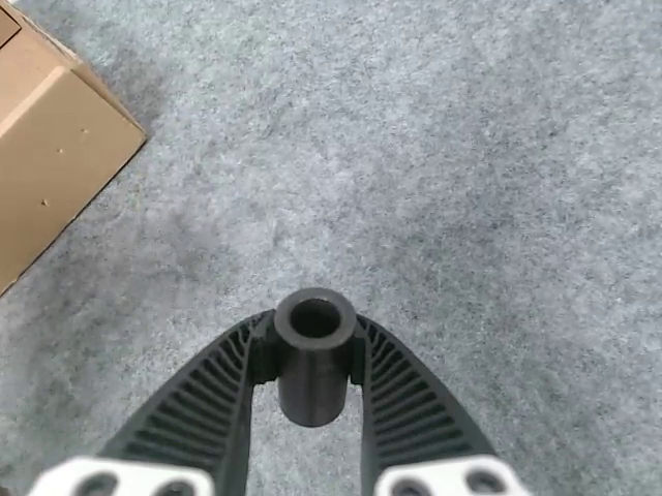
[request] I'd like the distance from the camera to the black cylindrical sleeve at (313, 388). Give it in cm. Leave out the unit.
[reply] 12.1
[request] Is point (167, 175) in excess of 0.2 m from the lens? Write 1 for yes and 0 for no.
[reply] 1
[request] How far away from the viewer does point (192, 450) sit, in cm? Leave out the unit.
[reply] 8.3
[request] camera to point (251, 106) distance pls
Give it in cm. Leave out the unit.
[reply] 28.2
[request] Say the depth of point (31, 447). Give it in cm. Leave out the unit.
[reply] 24.2
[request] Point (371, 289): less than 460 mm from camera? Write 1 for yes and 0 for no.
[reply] 1
